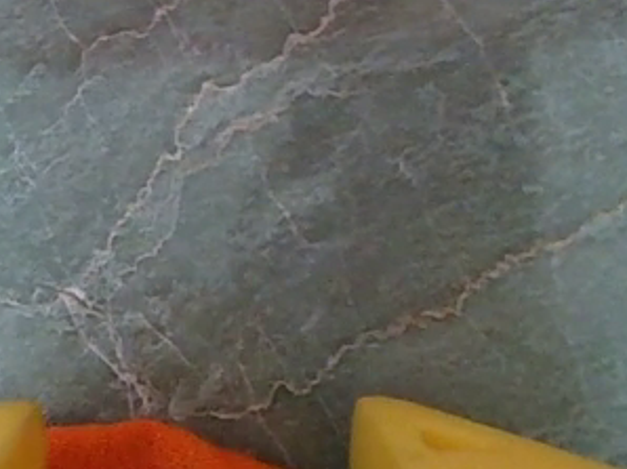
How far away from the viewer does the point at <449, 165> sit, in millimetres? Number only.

95

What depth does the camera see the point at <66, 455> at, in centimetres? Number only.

10.1

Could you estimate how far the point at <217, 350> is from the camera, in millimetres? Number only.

101

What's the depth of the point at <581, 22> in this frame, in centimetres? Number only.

9.2

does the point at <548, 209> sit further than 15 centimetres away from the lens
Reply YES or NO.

NO.

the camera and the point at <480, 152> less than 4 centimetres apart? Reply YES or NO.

NO.

